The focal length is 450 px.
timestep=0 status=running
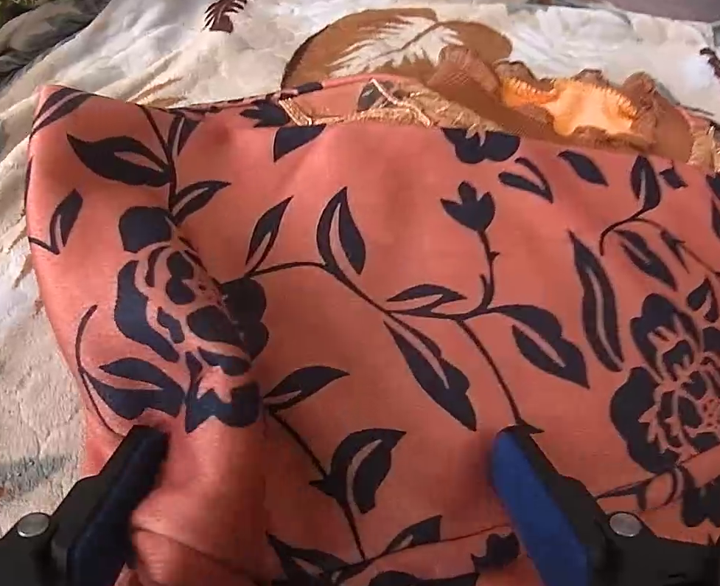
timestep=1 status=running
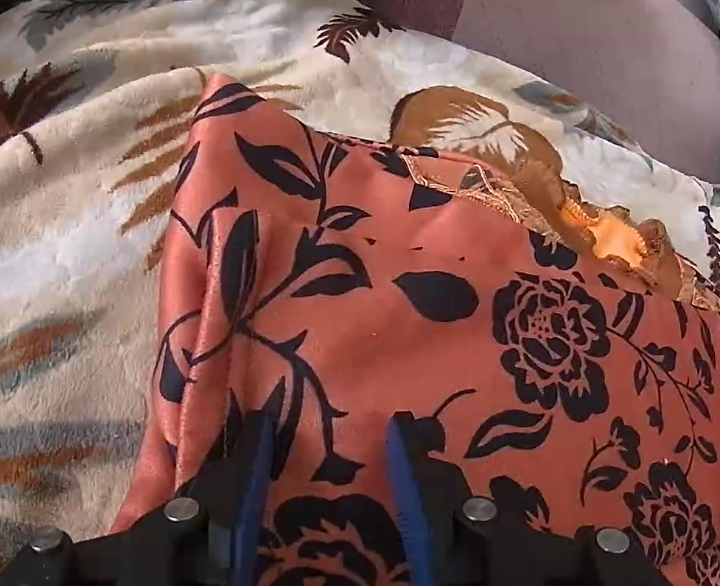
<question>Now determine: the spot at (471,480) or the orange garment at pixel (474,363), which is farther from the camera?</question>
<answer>The orange garment at pixel (474,363).</answer>
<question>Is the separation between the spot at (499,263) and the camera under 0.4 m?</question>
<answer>Yes.</answer>
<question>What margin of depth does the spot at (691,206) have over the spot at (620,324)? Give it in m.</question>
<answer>~0.176 m.</answer>
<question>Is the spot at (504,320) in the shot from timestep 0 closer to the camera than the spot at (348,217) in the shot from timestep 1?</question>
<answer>Yes.</answer>
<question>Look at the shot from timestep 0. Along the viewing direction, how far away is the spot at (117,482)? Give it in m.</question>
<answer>~0.079 m.</answer>
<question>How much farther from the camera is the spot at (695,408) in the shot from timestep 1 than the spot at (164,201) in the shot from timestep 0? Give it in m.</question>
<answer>0.048 m.</answer>
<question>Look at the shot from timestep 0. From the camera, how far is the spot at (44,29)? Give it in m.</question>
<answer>~0.237 m.</answer>
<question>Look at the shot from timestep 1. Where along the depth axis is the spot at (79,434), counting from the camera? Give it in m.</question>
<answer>~0.111 m.</answer>
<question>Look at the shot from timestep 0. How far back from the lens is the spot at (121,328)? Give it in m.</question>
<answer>~0.104 m.</answer>
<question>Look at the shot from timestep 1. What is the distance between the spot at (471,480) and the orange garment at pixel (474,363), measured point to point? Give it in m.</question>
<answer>~0.042 m.</answer>
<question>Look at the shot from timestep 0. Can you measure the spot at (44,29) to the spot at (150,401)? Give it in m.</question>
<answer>~0.325 m.</answer>
